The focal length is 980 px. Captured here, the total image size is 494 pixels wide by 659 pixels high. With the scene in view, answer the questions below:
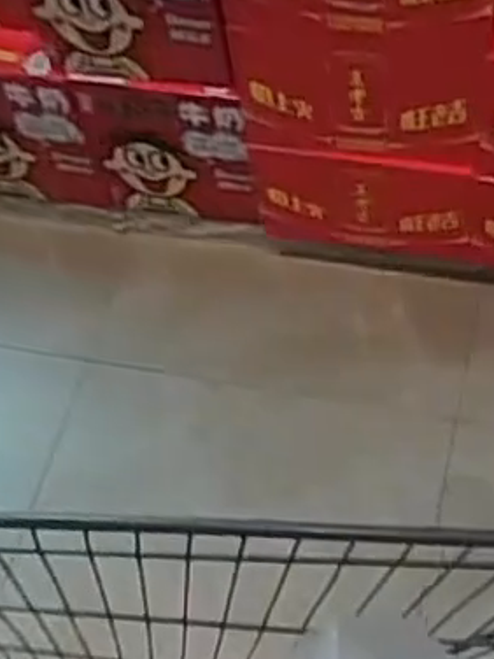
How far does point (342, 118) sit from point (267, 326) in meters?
0.447

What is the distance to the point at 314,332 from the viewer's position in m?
1.691

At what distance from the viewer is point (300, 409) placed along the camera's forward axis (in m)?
1.487

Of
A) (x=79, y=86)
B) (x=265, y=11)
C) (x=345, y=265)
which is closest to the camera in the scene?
(x=265, y=11)

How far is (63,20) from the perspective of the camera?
1377 millimetres

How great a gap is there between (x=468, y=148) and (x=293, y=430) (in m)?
0.479

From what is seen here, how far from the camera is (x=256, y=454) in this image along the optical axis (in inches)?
60.17

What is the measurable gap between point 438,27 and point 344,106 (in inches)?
7.05

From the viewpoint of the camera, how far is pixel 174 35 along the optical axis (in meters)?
1.352

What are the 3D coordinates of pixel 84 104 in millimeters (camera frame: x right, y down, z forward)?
(-221, -307, 1489)

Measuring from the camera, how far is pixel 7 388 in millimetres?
1593

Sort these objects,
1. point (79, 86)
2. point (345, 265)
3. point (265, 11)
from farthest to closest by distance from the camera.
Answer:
point (345, 265) → point (79, 86) → point (265, 11)

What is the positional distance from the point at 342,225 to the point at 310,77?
27.5cm

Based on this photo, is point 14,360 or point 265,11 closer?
point 265,11

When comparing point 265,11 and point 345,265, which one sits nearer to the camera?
point 265,11

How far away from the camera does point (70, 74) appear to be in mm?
1449

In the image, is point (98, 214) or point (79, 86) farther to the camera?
point (98, 214)

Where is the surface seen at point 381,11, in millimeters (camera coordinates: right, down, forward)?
(161, -367, 1215)

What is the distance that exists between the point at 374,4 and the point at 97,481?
82.2cm

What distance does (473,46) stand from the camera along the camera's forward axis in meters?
1.230

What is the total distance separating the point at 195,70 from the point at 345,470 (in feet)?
1.974

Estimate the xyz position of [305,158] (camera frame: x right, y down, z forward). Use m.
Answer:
(0.086, -0.236, 1.445)

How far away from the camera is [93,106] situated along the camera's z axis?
148.7 centimetres
